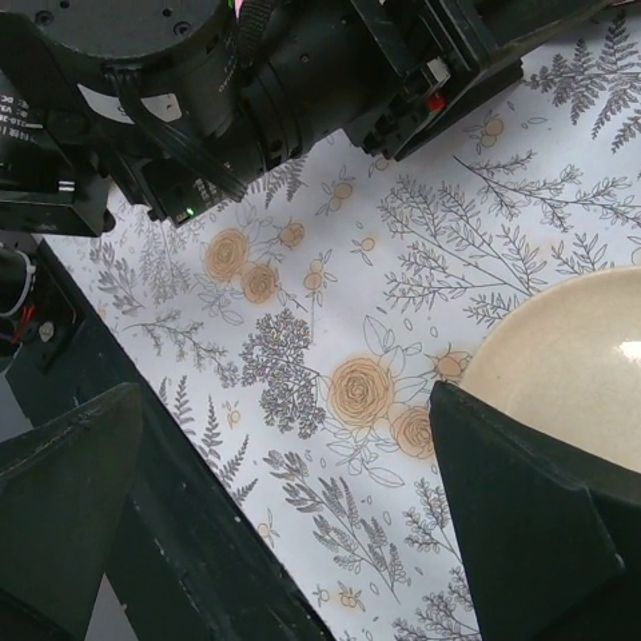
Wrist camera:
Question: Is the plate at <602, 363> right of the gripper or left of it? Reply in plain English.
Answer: Right for the plate at <602, 363>.

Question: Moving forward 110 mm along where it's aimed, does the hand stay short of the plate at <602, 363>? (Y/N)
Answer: N

